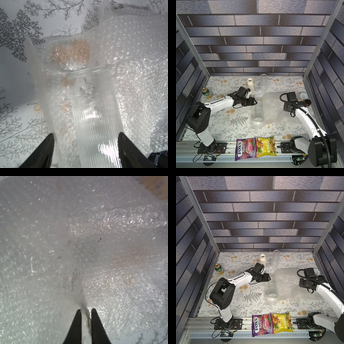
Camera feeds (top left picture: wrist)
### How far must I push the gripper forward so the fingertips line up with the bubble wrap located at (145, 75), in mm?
Around 103 mm to go.

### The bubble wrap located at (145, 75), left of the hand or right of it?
Right!

